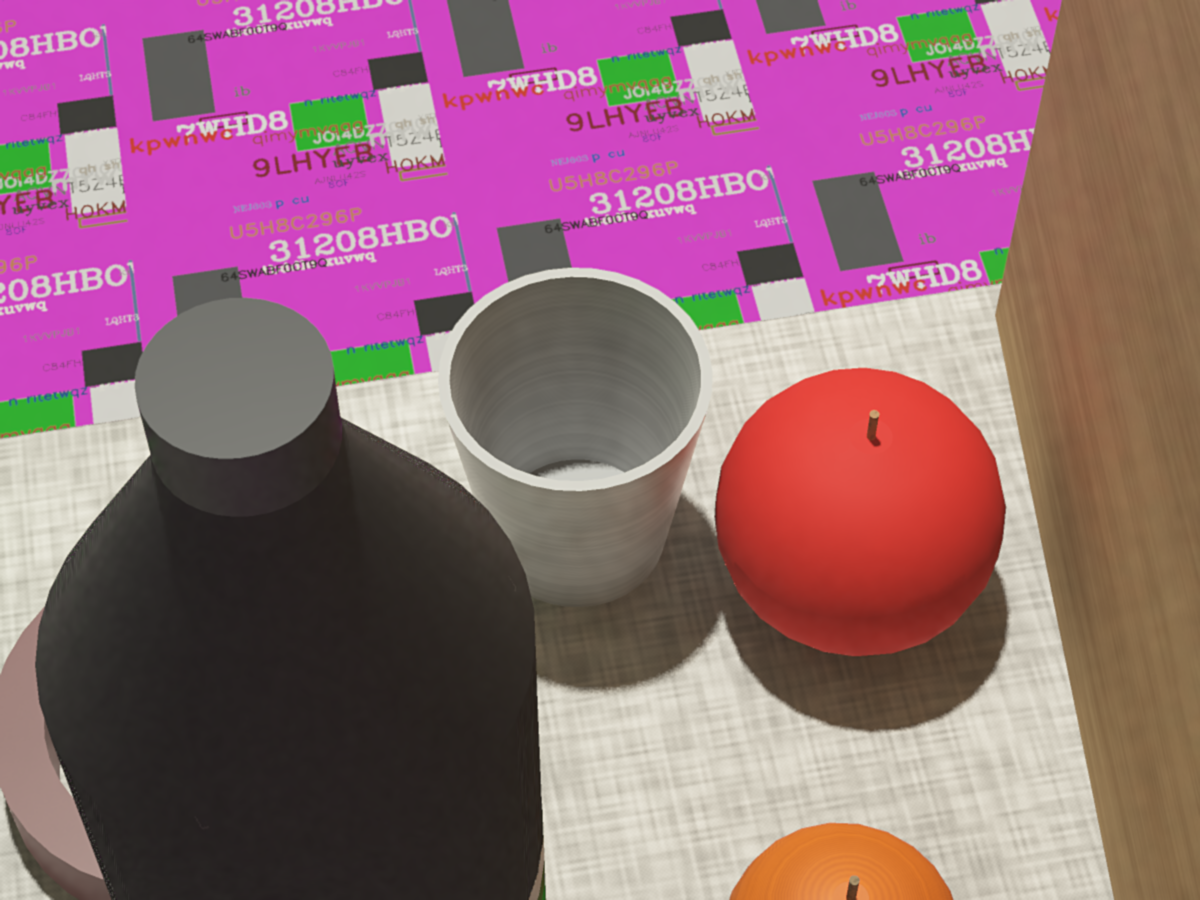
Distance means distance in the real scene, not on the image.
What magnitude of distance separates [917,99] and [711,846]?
103.8cm

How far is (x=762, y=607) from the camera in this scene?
68.7 centimetres

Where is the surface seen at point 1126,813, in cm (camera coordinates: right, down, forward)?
(13.5, 9.3, 65.6)

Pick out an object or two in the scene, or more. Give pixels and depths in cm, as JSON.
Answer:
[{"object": "cup", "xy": [577, 416], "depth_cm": 73.6}]

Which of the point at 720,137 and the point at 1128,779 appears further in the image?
the point at 720,137

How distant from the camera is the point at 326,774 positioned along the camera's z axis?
1.380 feet

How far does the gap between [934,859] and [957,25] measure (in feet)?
3.57

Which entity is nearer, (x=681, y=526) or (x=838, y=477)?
(x=838, y=477)

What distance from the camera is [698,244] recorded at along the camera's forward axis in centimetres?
158.5

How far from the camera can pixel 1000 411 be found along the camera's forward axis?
76.4cm

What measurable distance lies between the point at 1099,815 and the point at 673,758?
11.5 centimetres

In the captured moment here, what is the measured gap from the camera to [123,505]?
1.381 ft

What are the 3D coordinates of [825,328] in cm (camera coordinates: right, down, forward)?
(6.9, -3.7, 78.1)

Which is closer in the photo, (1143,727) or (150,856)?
(150,856)

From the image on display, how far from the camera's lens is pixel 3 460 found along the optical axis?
75.4cm

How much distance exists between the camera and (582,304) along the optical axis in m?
0.70

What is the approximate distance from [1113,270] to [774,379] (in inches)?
6.17

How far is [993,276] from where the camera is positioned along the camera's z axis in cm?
157.1
